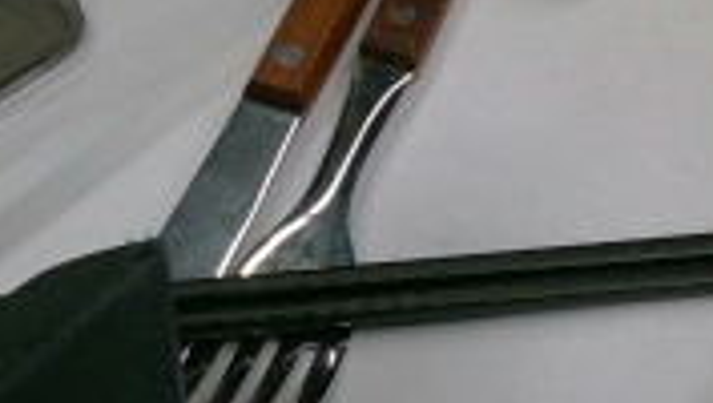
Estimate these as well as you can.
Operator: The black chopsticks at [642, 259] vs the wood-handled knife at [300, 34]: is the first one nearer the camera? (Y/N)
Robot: Y
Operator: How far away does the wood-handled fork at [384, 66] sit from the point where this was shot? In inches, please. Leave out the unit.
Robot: 7.4
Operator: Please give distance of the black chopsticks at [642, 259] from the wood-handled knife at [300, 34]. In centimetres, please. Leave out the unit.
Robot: 8.5
